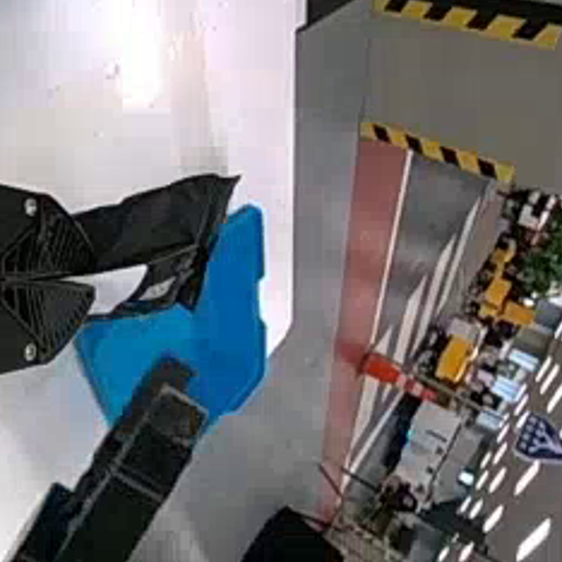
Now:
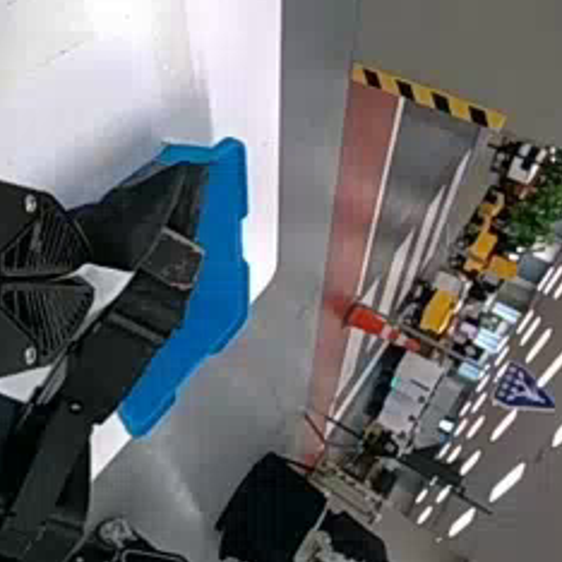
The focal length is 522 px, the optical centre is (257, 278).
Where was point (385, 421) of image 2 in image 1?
[402, 474]
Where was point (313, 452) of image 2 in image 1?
[329, 507]
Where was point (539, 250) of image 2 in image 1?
[554, 296]
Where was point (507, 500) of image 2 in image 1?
[534, 560]
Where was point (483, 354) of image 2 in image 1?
[502, 403]
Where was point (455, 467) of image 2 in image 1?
[477, 522]
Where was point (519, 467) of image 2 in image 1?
[546, 523]
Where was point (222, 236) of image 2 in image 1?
[239, 297]
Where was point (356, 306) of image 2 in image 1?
[370, 354]
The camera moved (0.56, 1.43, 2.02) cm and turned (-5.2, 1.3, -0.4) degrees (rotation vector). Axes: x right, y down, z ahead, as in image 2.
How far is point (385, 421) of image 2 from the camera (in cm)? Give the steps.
In image 1: (402, 474)
Lens distortion: small
Without the rotation = (402, 474) rotated by (5.2, -1.3, 0.4) degrees = (384, 422)
Parallax in x = 384 - 385 = -1 px, too small to triangulate
Estimated depth: about 804.2 cm
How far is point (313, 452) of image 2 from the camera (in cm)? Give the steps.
In image 1: (329, 507)
Lens distortion: small
Without the rotation = (329, 507) rotated by (5.2, -1.3, 0.4) degrees = (313, 452)
Parallax in x = 313 - 313 = 0 px, too small to triangulate
Estimated depth: about 659.2 cm
